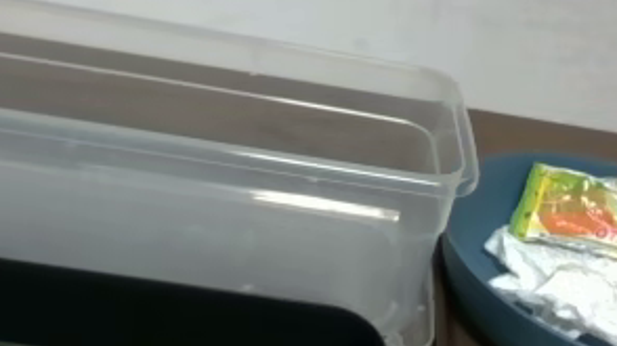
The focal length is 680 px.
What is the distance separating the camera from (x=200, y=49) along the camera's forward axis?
41.1 centimetres

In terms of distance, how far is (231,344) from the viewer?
1.019 feet

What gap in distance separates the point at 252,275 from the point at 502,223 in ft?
0.596

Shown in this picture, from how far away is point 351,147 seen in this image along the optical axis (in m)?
0.414

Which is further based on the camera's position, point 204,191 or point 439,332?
point 439,332

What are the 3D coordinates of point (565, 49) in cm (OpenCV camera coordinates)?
(23.1, -11.1, 59.4)

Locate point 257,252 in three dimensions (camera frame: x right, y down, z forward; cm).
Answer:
(-2.3, 3.8, 32.3)

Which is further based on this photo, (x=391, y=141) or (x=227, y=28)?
(x=227, y=28)

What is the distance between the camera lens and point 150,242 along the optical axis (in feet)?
1.065

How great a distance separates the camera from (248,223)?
312mm

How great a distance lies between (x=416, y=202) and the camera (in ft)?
0.965

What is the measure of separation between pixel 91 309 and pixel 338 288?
112mm

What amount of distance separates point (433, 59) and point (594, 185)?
0.227 metres

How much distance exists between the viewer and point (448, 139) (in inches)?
13.61

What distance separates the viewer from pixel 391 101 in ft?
1.303

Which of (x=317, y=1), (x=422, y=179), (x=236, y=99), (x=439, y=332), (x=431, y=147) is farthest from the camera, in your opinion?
(x=317, y=1)

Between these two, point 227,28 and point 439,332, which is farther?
point 227,28

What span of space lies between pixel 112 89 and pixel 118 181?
140 mm

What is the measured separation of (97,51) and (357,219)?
0.678 feet

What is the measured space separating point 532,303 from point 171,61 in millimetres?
250

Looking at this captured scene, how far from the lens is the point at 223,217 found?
312 mm

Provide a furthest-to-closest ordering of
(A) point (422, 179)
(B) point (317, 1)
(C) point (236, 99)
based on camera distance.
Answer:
(B) point (317, 1) → (C) point (236, 99) → (A) point (422, 179)

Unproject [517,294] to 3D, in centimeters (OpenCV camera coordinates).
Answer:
(11.7, 6.8, 36.9)
